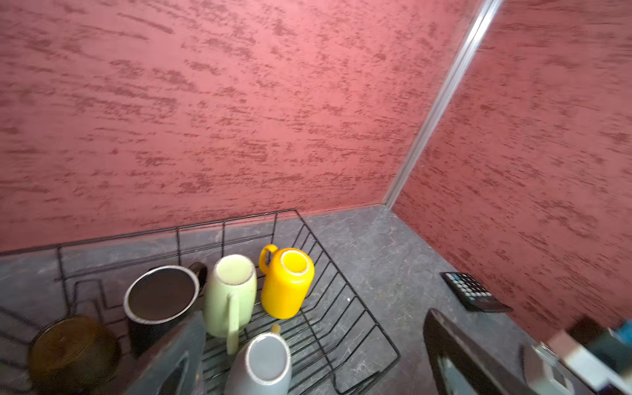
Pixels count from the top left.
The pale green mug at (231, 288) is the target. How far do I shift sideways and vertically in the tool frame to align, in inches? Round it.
The gripper should go 5in to the left and 6in down.
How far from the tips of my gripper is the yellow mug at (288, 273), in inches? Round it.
Around 11in, I'd say.
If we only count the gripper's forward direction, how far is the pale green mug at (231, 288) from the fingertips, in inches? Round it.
Around 6in to go.
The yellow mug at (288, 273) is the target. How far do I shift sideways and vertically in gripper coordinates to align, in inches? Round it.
The alignment correction needed for the yellow mug at (288, 273) in the gripper's frame is 2in to the left and 7in down.
